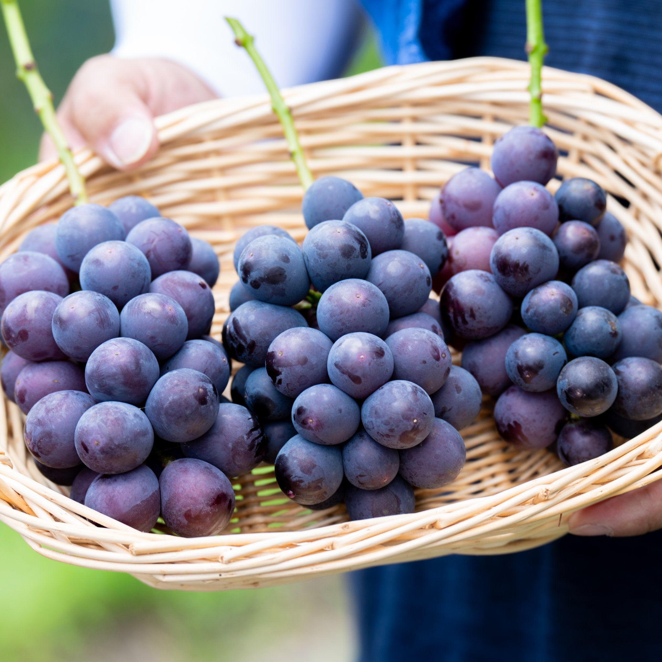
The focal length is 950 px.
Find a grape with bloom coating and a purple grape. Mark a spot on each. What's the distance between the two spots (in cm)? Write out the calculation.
Grape with bloom coating: at (195, 498), depth: about 29.4 cm
Purple grape: at (231, 442), depth: about 30.4 cm
Difference in the image plane: about 1.9 cm
Depth difference = 30.4 - 29.4 = 1.0 cm
Total distance = sqrt(difference in the image plane^2 + depth difference^2) = sqrt(1.9^2 + 1.0^2) = 2.1 cm
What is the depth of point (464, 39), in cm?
45.3
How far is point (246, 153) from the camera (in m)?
0.400
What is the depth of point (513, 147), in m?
0.347
